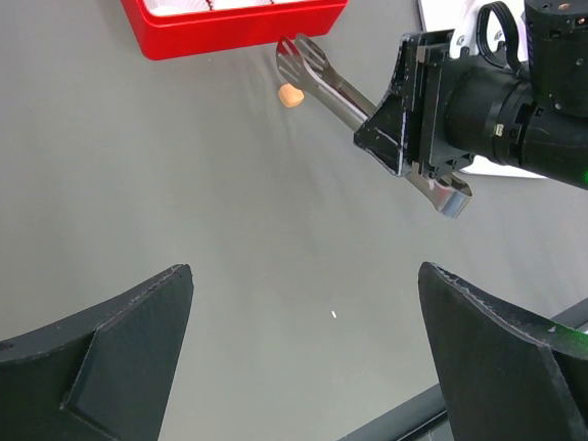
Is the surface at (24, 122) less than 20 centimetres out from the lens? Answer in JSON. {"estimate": false}
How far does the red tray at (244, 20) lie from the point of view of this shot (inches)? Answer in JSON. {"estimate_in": 16.8}
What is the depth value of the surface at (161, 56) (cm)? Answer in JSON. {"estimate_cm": 42.7}
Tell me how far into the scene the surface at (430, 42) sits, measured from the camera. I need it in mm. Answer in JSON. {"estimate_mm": 251}
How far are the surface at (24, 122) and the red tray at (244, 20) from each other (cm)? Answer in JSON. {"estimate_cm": 23.9}
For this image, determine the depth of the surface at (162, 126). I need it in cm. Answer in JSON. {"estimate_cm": 41.5}
